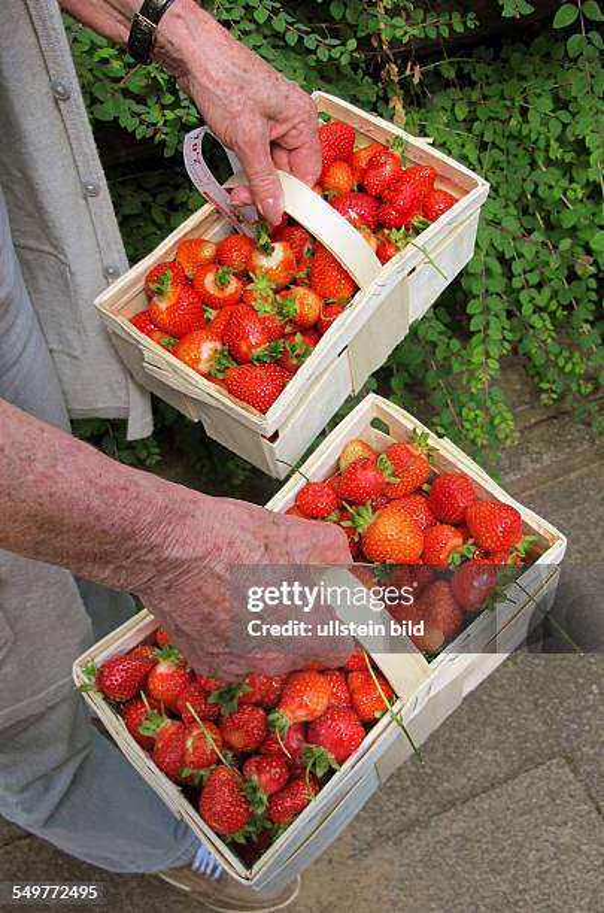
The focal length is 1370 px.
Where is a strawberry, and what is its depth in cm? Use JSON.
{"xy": [224, 803], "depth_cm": 83.4}
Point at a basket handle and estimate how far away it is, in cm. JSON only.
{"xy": [294, 208], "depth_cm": 89.7}
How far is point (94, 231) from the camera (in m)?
0.934
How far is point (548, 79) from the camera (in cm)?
123.0
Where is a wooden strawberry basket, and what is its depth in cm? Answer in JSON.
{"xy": [400, 669], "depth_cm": 83.7}
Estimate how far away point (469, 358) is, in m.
1.232
